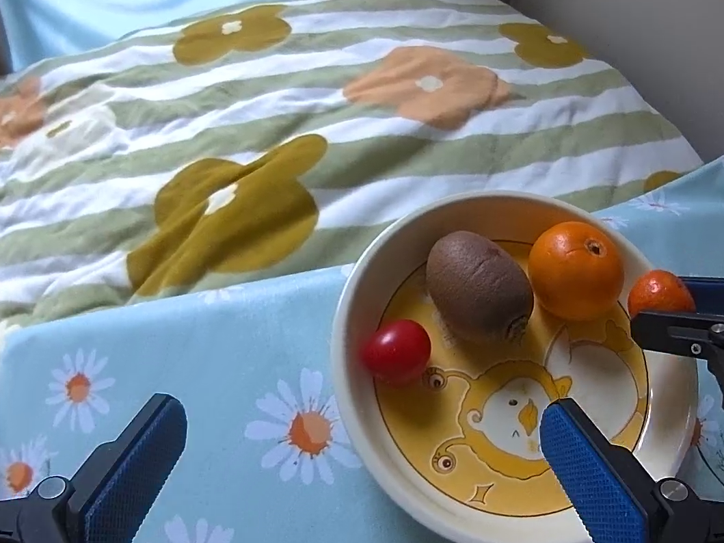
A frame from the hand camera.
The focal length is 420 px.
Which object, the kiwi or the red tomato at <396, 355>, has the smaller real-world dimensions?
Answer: red tomato
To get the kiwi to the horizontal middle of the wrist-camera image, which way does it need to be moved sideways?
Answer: left
